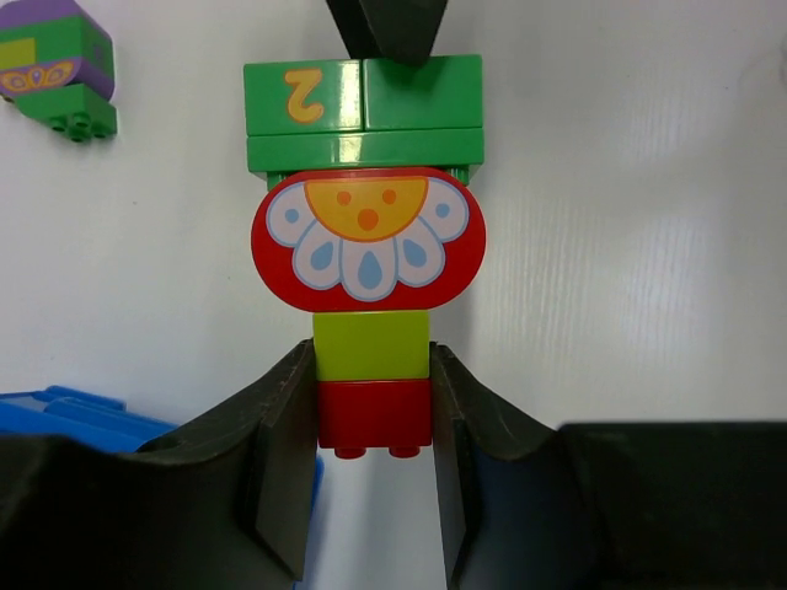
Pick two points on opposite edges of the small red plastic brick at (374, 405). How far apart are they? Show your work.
Actual span ≈ 1.9 cm
Opposite edges: (374, 381), (376, 447)
Apparent span = sqrt((376 - 374)^2 + (447 - 381)^2) = 66 px
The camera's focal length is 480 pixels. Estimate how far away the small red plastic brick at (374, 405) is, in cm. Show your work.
Depth = focal length * actual span / apparent span = 480 * 1.9 / 66 = 13.8 cm
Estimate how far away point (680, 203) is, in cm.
28.9
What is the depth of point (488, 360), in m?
0.289
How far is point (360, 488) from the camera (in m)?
0.287
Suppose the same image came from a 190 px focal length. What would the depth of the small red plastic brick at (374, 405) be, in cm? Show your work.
Depth = focal length * actual span / apparent span = 190 * 1.9 / 66 = 5.5 cm
